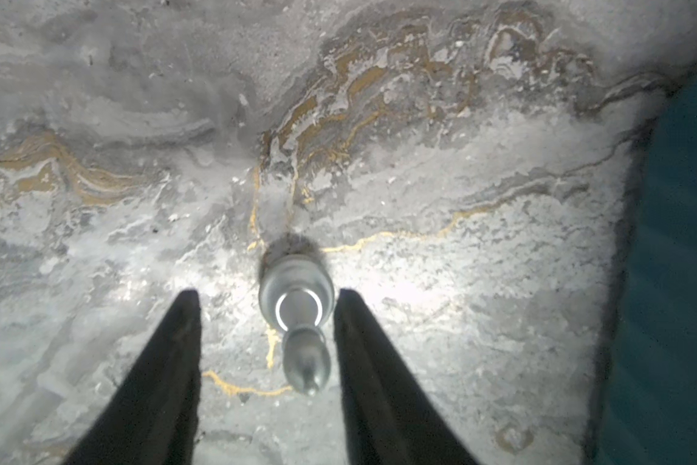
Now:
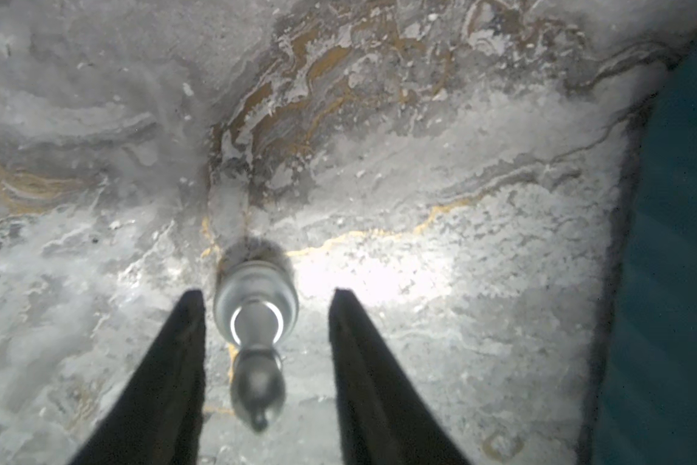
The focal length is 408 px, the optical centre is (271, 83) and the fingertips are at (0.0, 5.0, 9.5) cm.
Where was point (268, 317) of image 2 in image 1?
[310, 303]
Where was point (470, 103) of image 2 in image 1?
[490, 120]
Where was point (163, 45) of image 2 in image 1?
[224, 60]
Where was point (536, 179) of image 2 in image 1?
[549, 191]
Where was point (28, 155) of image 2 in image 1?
[101, 152]
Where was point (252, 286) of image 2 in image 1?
[295, 276]
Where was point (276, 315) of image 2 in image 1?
[316, 302]
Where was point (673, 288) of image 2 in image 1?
[670, 291]
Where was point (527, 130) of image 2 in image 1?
[541, 146]
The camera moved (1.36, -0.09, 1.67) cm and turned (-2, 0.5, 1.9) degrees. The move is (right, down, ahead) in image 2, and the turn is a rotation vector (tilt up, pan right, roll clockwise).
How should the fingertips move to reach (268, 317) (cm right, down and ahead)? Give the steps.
Match in image 1: (310, 303)
Lens distortion: small
Without the rotation = (310, 303) rotated by (2, -0.5, -1.9) degrees = (313, 283)
Disparity in x = 313 − 268 = 45 px
Pixels from centre = 313 − 271 = 42 px
Depth = (focal length × move right − pixels from centre × move ahead) ÷ disparity = (408 × 1.36 − 42 × 1.67) ÷ 45 = (554.88 − 70.14) ÷ 45 = 484.74 ÷ 45 = 10.8 cm
Right of the camera ≈ -0.1 cm
Down from the camera ≈ 5.8 cm
From the fingertips = (right, down, depth) − fingertips = (-0.1, 5.8, 10.8) − (0.0, 5.0, 9.5) = (-0.1, 0.8, 1.3) cm
Would closing now pinch that exact spot? maybe
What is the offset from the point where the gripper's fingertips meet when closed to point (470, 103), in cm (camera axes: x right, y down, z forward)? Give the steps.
Match in image 1: (490, 120)
Lens distortion: small
Without the rotation = (490, 120) rotated by (2, -0.5, -1.9) degrees = (486, 98)
Disparity in x = 486 − 470 = 16 px
Pixels from centre = 486 − 271 = 215 px
Depth = (focal length × move right − pixels from centre × move ahead) ÷ disparity = (408 × 1.36 − 215 × 1.67) ÷ 16 = (554.88 − 359.05) ÷ 16 = 195.83 ÷ 16 = 12.2 cm
Right of the camera = (x − centre x) × depth ÷ focal length = (470 − 271) × 12.2 ÷ 408 = 6.0 cm
Down from the camera = (y − centre y) × depth ÷ focal length = (103 − 83) × 12.2 ÷ 408 = 0.6 cm
From the fingertips = (right, down, depth) − fingertips = (6.0, 0.6, 12.2) − (0.0, 5.0, 9.5) = (6.0, -4.4, 2.7) cm
Would closing now pinch that exact spot? no
